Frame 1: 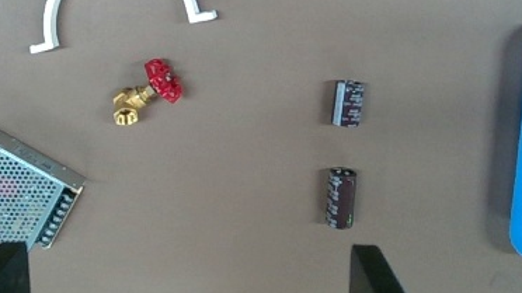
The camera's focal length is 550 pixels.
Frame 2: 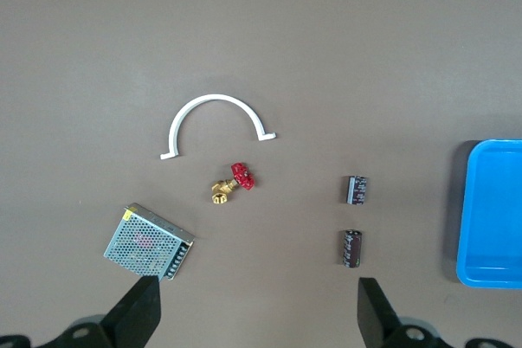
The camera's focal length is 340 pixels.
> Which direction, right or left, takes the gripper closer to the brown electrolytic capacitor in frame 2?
right
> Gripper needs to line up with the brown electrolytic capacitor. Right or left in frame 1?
right
